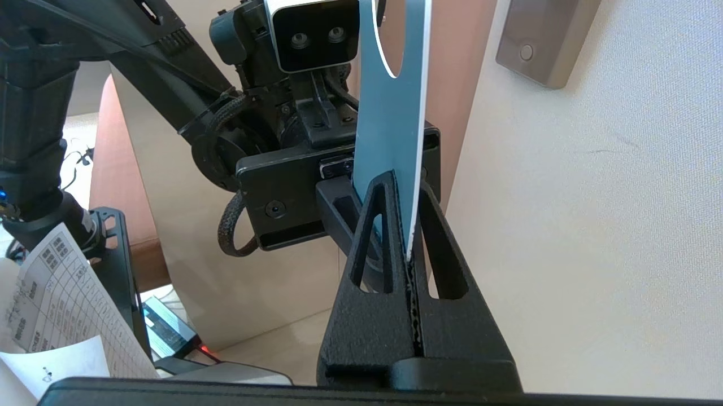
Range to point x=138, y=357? 41.9cm
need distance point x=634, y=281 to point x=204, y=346 94.6cm
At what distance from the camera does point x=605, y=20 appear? 26.6cm
